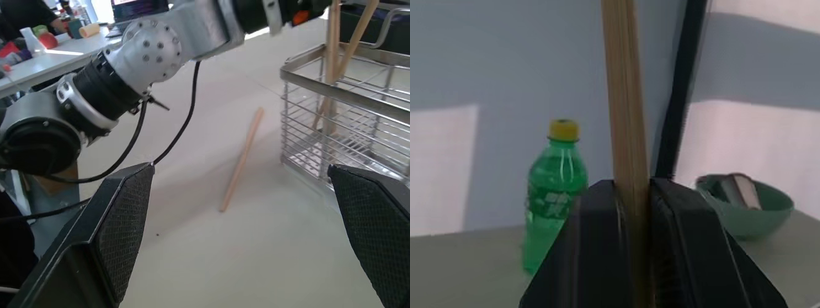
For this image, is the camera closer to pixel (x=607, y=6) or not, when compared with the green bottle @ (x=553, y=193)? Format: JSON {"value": true}
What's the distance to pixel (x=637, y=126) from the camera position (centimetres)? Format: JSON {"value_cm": 9.6}
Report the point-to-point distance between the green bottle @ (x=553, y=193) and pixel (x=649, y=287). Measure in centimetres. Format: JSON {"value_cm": 42.4}
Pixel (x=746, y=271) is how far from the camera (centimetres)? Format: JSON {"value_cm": 7.1}
